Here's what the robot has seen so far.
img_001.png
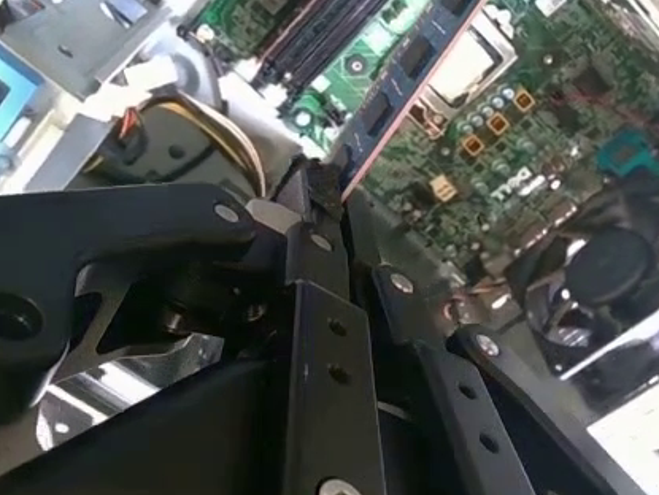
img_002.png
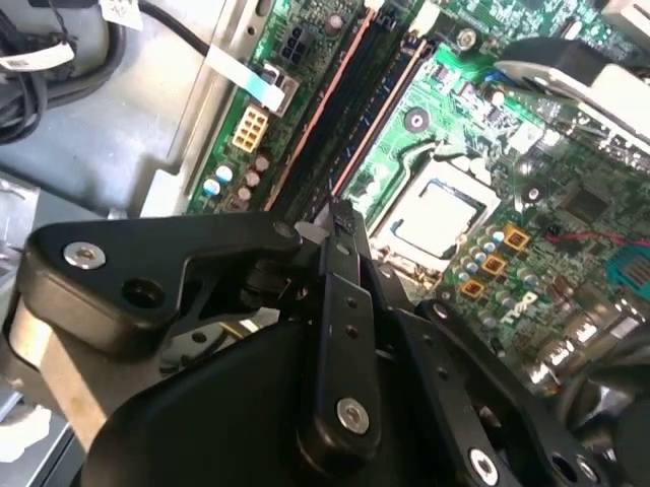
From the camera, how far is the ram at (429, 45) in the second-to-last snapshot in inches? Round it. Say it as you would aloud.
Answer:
Six inches
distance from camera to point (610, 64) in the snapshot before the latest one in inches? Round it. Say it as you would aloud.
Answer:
Fourteen inches
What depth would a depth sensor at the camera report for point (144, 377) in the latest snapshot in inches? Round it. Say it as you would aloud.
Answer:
Three inches
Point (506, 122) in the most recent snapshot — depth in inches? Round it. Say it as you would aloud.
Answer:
Eight inches
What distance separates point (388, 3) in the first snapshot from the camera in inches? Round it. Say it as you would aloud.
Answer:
Thirteen inches
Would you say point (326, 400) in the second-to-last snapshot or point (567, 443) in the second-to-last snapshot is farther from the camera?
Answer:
Point (567, 443) in the second-to-last snapshot
